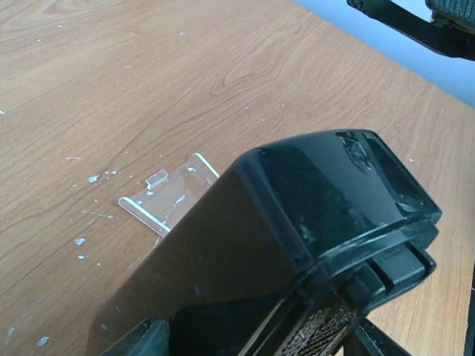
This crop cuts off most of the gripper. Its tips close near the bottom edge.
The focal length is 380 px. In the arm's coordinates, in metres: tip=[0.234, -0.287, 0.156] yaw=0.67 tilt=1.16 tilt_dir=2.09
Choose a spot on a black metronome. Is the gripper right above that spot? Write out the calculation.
Black metronome: at (310, 223)
Going straight down, the gripper lands at: (255, 342)
Gap right in the image ≈ -0.007 m, ignoring height (the point only appears right of the landing spot because of the viewpoint)
Gap up in the image ≈ 0.001 m
Image right, in the arm's axes = (cos(yaw), sin(yaw)) = (cos(0.67), sin(0.67)) = (0.784, 0.621)
Image up, in the arm's axes = (-sin(yaw), cos(yaw)) = (-0.621, 0.784)
Move = gap right · image right + gap up · image up = -0.007 · (0.784, 0.621) + 0.001 · (-0.621, 0.784) = (-0.006, -0.004) m
New position = tip + move = (0.234, -0.287) + (-0.006, -0.004) = (0.228, -0.291) m
Length of the move = √((-0.006)² + (-0.004)²) = 0.007 m
Lined up (within 0.02 m)? 0.007 < 0.02, so yes
